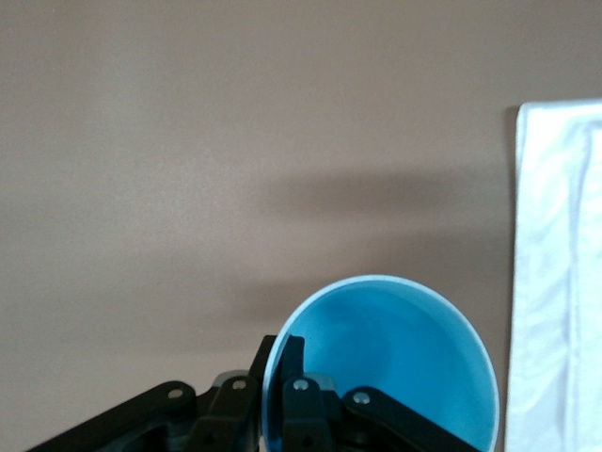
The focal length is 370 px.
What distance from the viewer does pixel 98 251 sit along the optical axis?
276 millimetres

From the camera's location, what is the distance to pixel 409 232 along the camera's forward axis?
0.273m

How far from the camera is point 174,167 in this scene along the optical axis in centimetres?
27.0

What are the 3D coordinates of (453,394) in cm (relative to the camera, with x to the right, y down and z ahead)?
(6.6, 7.2, 15.9)

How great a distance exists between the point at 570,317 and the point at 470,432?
7.34 inches

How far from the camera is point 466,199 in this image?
10.66 inches

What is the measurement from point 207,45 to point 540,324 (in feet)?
1.067

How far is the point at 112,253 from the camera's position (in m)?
0.276

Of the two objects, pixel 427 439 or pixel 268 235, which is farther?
pixel 268 235

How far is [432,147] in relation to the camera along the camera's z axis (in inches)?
10.54

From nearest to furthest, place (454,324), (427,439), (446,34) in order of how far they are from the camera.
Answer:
(427,439) → (454,324) → (446,34)

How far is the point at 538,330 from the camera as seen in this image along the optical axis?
10.93 inches

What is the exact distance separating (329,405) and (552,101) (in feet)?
0.898

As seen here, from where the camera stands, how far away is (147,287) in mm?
279

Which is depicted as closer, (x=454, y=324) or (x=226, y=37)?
(x=454, y=324)

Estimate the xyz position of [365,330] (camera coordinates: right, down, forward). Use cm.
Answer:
(3.1, 5.2, 18.6)

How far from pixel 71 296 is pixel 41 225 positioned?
0.058 metres

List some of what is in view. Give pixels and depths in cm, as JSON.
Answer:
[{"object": "cup", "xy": [396, 367], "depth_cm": 18.1}]
